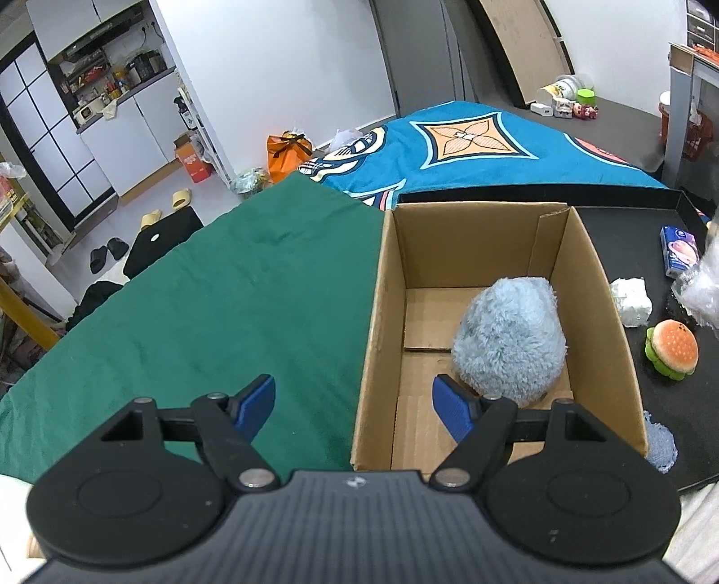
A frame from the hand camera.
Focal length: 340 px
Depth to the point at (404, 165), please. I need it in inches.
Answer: 19.0 in
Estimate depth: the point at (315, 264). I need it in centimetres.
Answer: 39.4 cm
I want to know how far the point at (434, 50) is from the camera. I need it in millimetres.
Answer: 1070 mm
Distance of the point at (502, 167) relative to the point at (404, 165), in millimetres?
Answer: 151 mm
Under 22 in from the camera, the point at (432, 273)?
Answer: Yes
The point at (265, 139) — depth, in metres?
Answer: 1.303 m
